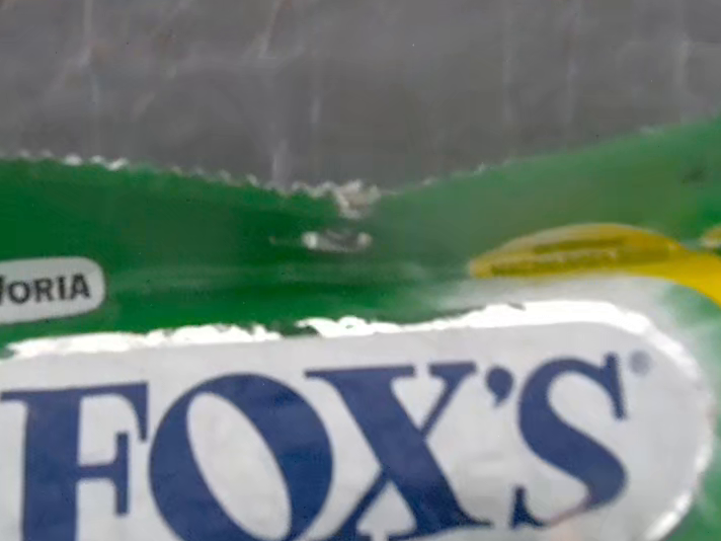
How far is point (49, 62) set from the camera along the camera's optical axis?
9.8cm

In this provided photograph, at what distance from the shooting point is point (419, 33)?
0.105 meters

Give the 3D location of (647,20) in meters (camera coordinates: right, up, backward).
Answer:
(0.043, 0.036, -0.110)

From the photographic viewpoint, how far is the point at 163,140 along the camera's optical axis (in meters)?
0.102

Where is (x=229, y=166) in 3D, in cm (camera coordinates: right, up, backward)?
(-2.1, 1.5, -10.4)

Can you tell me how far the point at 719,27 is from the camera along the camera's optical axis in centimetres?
11.1

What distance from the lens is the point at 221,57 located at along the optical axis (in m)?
0.101

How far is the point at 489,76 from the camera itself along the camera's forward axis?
0.108 metres

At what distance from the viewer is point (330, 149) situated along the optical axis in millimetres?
106

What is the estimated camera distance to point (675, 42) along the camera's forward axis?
0.111 m

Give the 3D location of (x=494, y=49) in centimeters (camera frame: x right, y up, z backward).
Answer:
(2.0, 3.2, -10.7)

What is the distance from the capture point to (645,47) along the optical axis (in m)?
0.110
